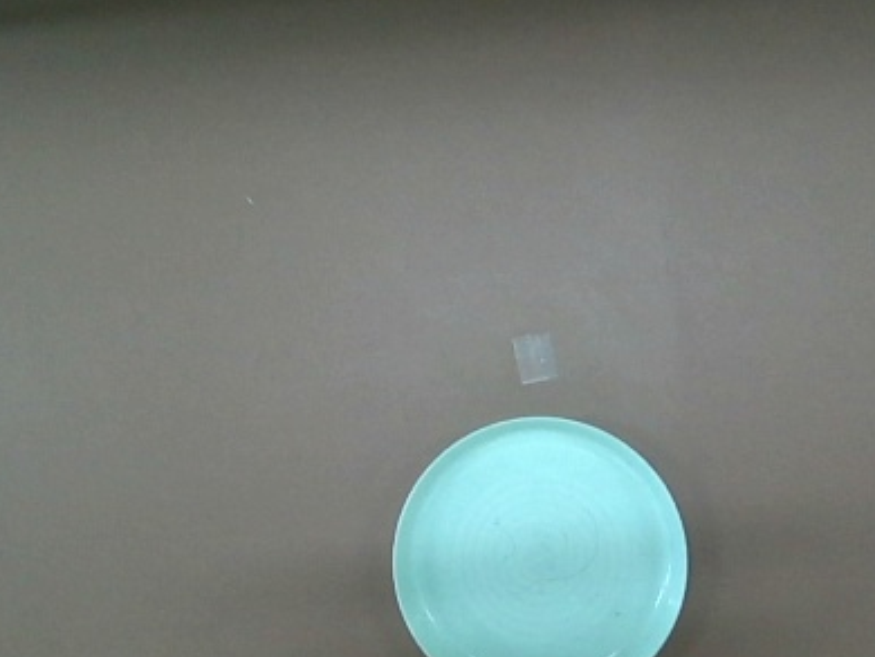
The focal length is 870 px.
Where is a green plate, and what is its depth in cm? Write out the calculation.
Position in the image: (539, 546)
Endpoints: (393, 562), (685, 562)
Size in pixels = 685 - 393 = 292 px
Physical size ≈ 18.4 cm
Depth = focal length · physical size / size in pixels = 870 · 18.4 / 292 = 54.8 cm
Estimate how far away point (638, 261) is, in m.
0.549
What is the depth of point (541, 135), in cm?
54.8
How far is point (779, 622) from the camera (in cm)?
55.5
